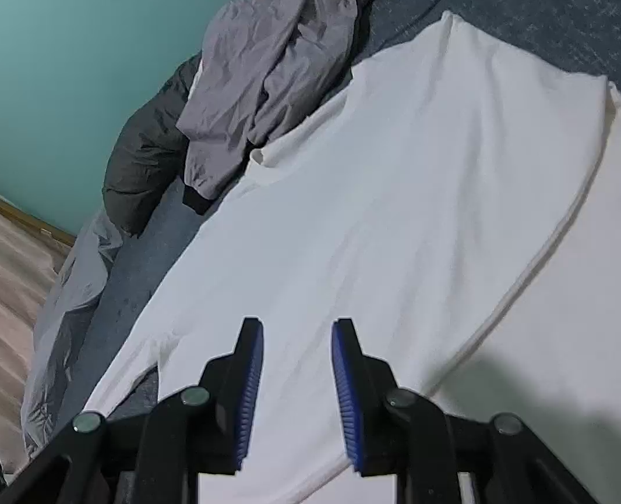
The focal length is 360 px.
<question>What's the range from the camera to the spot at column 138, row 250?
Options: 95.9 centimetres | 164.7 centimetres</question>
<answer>95.9 centimetres</answer>
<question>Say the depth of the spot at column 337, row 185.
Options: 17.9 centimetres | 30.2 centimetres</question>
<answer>30.2 centimetres</answer>
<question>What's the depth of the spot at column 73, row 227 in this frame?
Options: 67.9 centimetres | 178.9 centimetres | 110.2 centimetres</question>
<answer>178.9 centimetres</answer>
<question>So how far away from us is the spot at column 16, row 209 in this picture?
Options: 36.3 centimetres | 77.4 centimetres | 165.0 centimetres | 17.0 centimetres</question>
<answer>165.0 centimetres</answer>
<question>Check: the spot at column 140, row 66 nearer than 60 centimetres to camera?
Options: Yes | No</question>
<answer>No</answer>
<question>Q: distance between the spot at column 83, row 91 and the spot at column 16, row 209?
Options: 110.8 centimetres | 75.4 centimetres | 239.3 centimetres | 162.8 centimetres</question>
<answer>110.8 centimetres</answer>
